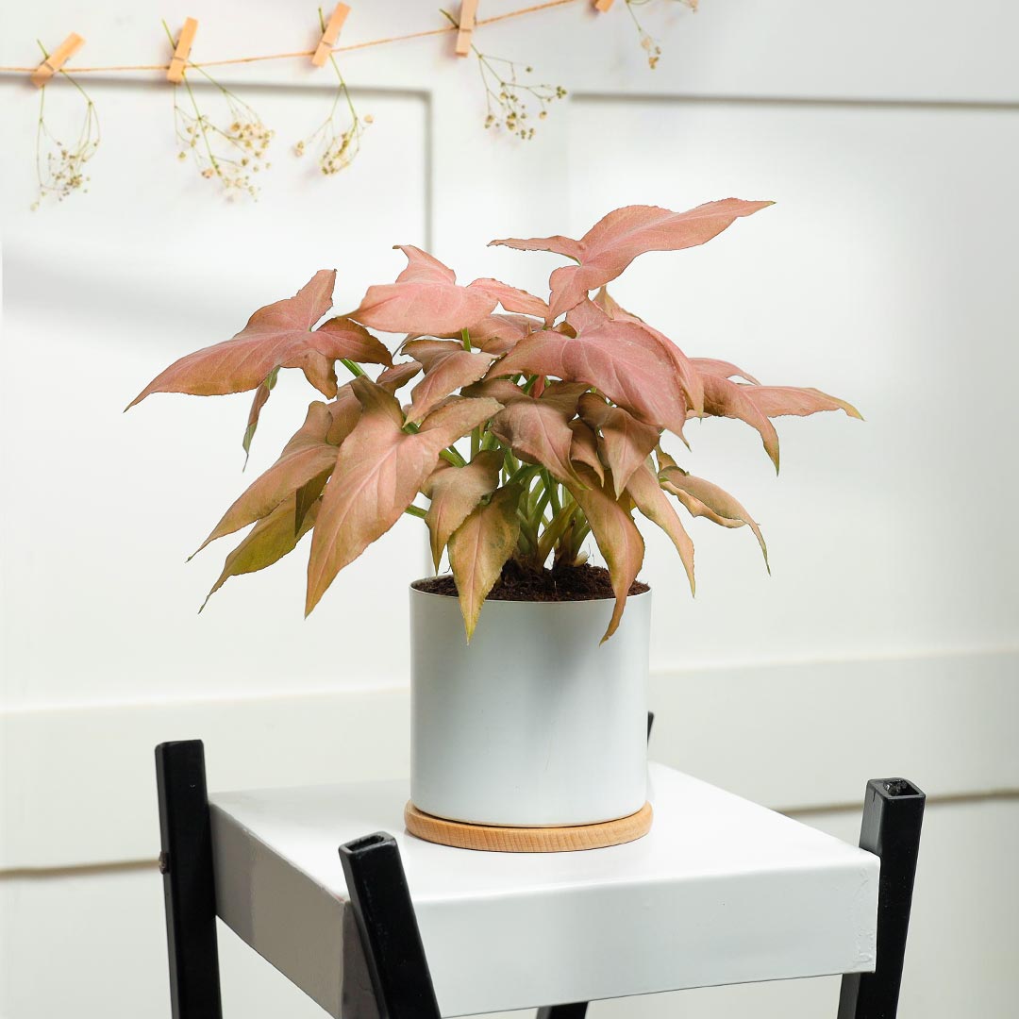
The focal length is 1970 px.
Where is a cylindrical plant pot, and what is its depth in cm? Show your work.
Location: (529, 711)
Endpoints: (412, 703), (645, 720)
Span in pixels = √((645 - 412)² + (720 - 703)²) = 234 px
Actual span ≈ 11.4 cm
Depth = focal length × actual span / span in pixels = 1970 × 11.4 / 234 = 96.0 cm
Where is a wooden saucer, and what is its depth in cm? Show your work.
Location: (526, 835)
Endpoints: (408, 830), (646, 832)
Span in pixels = √((646 - 408)² + (832 - 830)²) = 238 px
Actual span ≈ 11.7 cm
Depth = focal length × actual span / span in pixels = 1970 × 11.7 / 238 = 96.8 cm
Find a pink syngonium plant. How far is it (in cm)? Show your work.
Location: (498, 397)
Endpoints: (137, 397), (844, 403)
Span in pixels = √((844 - 137)² + (403 - 397)²) = 707 px
Actual span ≈ 33.8 cm
Depth = focal length × actual span / span in pixels = 1970 × 33.8 / 707 = 94.2 cm
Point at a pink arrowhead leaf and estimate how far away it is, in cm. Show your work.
Location: (627, 242)
Endpoints: (492, 242), (771, 202)
Span in pixels = √((771 - 492)² + (242 - 202)²) = 282 px
Actual span ≈ 13.6 cm
Depth = focal length × actual span / span in pixels = 1970 × 13.6 / 282 = 95.0 cm
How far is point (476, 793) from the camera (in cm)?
96.3
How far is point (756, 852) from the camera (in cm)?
96.1
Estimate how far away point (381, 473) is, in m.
0.899
